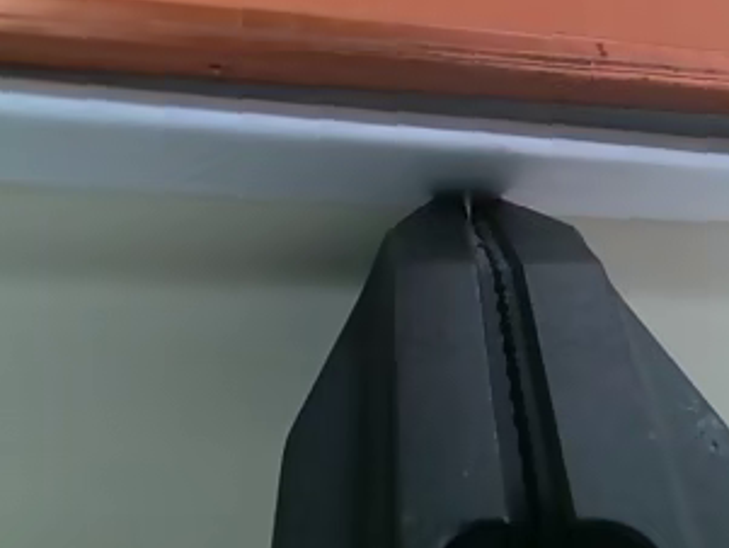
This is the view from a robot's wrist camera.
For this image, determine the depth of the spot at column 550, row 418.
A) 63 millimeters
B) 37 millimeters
A)
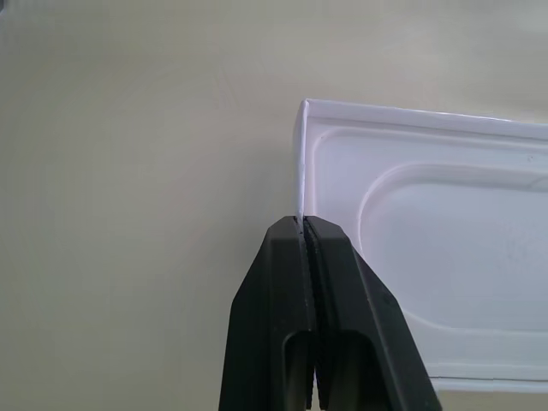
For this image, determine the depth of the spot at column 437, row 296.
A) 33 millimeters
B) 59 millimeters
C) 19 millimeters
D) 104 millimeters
D)
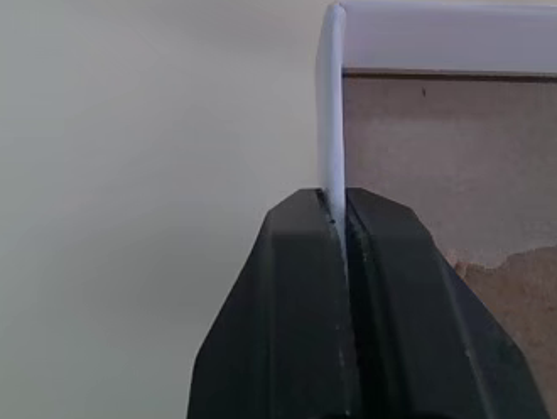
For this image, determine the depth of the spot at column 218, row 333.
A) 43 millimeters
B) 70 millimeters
B)
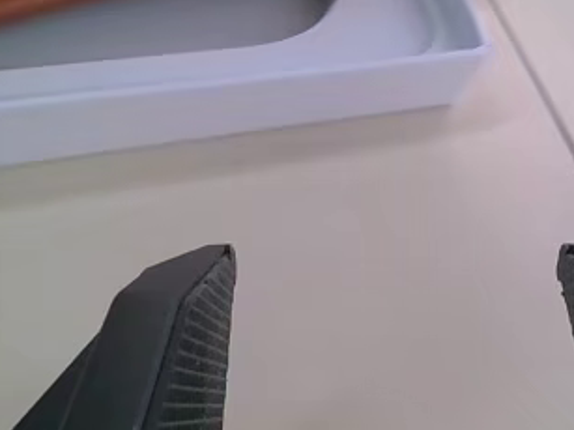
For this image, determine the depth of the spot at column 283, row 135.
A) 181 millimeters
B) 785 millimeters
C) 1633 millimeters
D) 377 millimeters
A)
